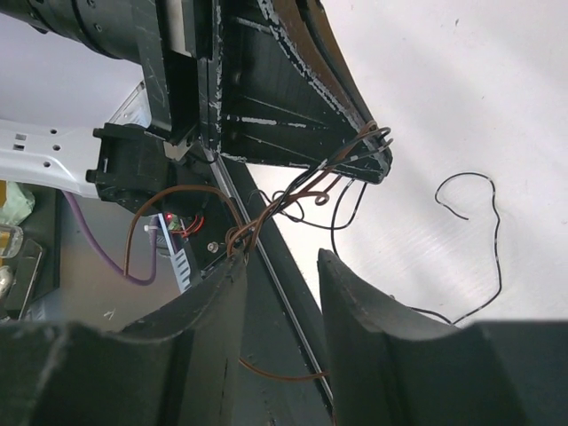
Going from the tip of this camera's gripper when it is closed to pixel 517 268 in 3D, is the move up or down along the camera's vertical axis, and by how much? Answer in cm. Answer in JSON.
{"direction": "down", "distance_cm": 2.1}

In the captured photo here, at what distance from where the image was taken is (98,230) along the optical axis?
592 millimetres

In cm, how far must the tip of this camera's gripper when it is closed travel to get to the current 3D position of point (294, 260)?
22.6

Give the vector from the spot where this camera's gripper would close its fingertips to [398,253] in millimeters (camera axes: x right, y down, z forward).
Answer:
(105, 15, 165)

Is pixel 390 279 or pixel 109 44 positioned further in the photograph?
pixel 390 279

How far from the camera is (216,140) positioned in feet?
0.500

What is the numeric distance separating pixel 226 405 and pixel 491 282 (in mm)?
245

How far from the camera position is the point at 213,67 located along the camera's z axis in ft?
0.410

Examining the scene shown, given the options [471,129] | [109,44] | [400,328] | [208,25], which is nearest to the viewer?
[400,328]

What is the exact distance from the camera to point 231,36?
0.121 m

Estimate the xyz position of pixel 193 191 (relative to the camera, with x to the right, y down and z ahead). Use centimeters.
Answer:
(-11.2, -3.2, 42.1)

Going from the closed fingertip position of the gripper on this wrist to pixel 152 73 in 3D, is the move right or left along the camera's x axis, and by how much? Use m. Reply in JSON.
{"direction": "left", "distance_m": 0.047}

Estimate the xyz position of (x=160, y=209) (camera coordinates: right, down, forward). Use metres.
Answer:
(-0.143, -0.010, 0.395)

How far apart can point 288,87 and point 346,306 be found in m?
0.092

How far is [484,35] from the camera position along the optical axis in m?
0.317

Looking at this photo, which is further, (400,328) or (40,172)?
(40,172)

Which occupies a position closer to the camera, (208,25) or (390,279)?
(208,25)

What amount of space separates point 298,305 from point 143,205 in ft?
0.647

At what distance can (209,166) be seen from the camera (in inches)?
18.50

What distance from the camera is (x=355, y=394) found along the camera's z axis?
0.271 feet

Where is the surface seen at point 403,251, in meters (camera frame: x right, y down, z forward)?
(0.107, 0.031, 0.313)

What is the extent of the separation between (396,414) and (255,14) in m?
0.122

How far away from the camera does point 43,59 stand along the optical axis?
0.539 metres

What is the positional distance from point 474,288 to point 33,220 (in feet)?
2.614

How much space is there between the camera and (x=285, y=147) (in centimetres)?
16.2

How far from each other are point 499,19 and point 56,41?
596mm

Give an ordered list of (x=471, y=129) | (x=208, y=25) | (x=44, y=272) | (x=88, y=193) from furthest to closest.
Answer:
(x=44, y=272) → (x=88, y=193) → (x=471, y=129) → (x=208, y=25)
